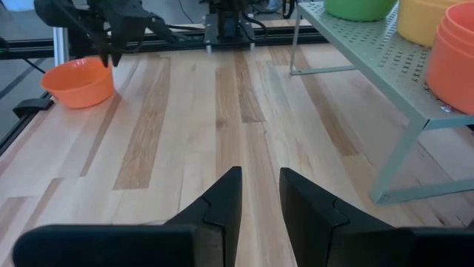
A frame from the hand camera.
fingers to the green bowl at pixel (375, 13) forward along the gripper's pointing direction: 273 mm
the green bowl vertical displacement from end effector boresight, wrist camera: Up by 98 mm
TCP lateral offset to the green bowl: Right by 179 mm
